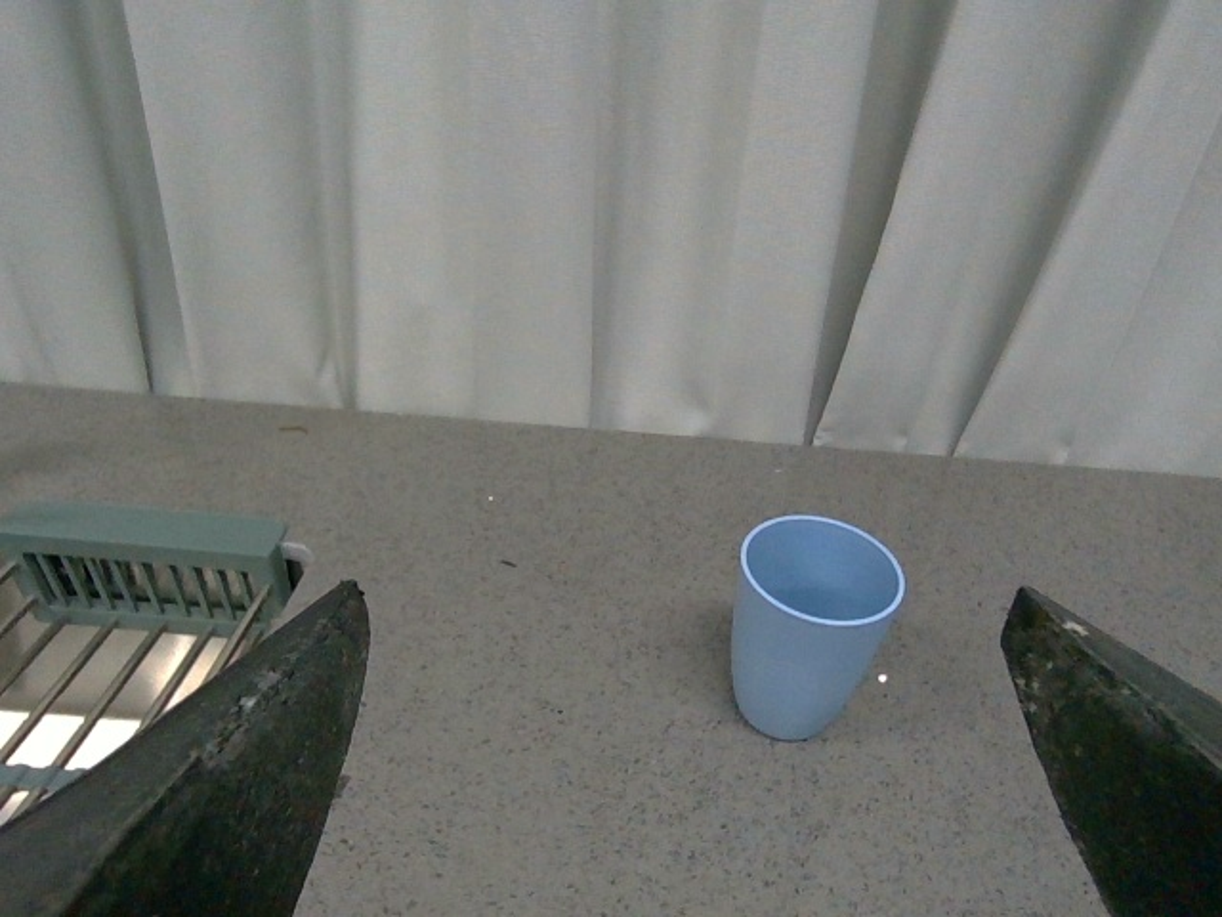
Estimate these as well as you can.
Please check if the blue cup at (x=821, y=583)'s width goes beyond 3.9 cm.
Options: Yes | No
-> Yes
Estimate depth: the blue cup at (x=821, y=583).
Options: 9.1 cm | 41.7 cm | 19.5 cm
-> 41.7 cm
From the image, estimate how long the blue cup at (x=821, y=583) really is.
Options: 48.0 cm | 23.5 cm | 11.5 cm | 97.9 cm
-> 11.5 cm
